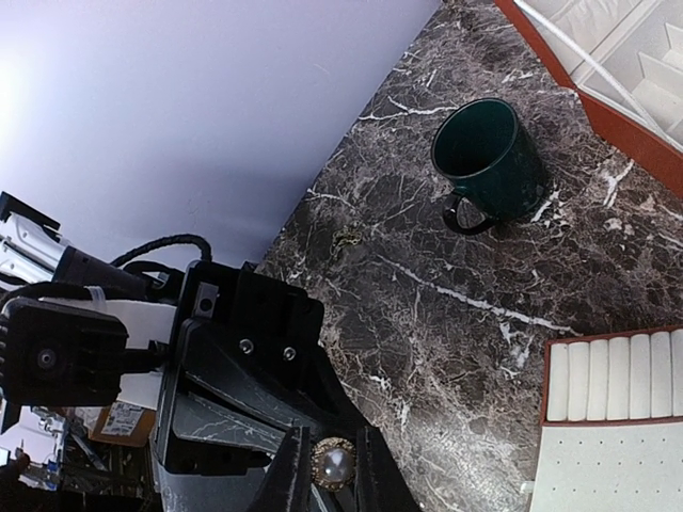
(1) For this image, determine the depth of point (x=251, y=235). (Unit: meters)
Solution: 0.704m
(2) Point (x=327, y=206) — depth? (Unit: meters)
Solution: 0.580m
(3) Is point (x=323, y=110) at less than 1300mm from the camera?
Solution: Yep
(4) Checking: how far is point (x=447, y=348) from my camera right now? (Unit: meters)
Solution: 0.320m
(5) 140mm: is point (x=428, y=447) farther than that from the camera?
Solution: Yep
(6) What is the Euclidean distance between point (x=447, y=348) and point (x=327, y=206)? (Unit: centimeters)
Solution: 32.9cm
